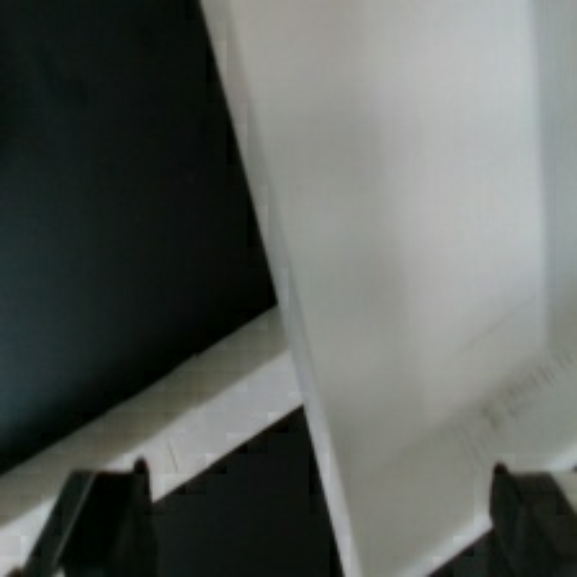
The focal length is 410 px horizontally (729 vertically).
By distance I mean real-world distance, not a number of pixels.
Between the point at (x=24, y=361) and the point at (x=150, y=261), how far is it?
69 millimeters
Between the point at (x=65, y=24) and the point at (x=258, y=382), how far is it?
124 millimeters
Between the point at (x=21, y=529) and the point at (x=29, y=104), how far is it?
112 millimeters
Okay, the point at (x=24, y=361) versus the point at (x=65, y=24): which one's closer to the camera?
the point at (x=65, y=24)
